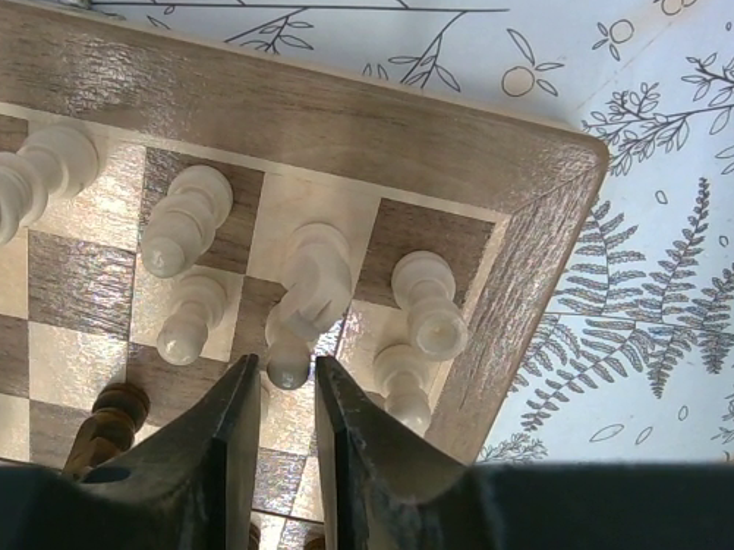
1. Which direction, right or left from the camera's perspective, does the pale pawn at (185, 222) travel if someone pushes it directly toward the pale chessmen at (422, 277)?
Right.
2. If I pad the canvas so the pale pawn ends up centred, which side needs the extra padding, right or left?
Left.
